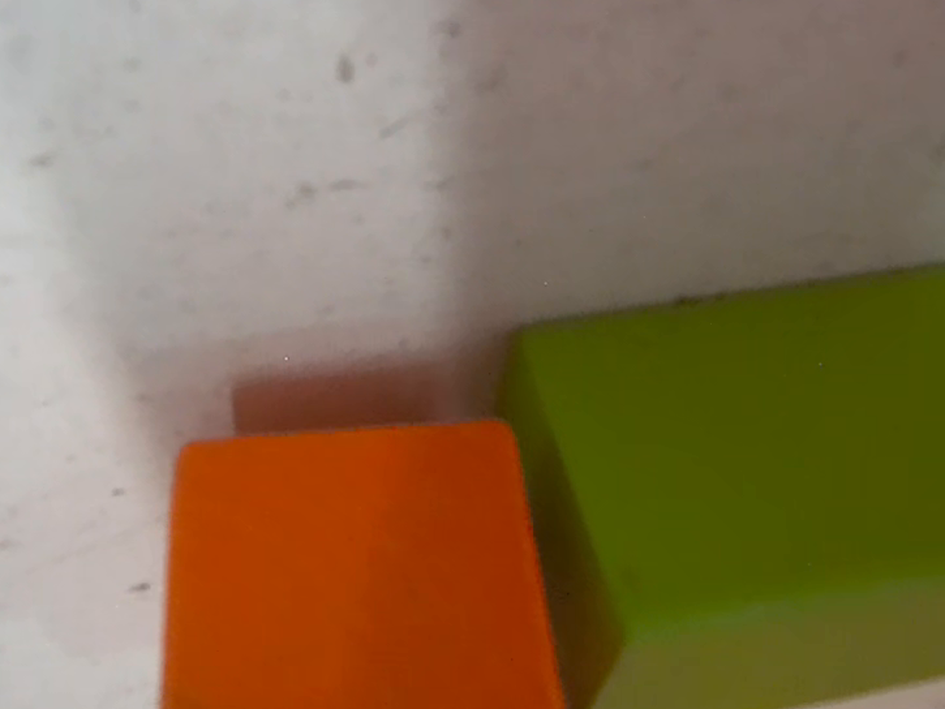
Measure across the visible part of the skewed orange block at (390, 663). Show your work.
Actual size: about 3.1 cm
Edges: (163, 679), (553, 653)
Size in pixels = sqrt((553 - 163)^2 + (679 - 653)^2) = 391 px
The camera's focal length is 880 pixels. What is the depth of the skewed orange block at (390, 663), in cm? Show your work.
Depth = focal length * actual size / size in pixels = 880 * 3.1 / 391 = 7.0 cm
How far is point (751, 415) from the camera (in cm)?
7.9
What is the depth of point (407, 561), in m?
0.074
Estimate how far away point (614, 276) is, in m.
0.084
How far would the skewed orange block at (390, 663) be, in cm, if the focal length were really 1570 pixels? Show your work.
Depth = focal length * actual size / size in pixels = 1570 * 3.1 / 391 = 12.4 cm
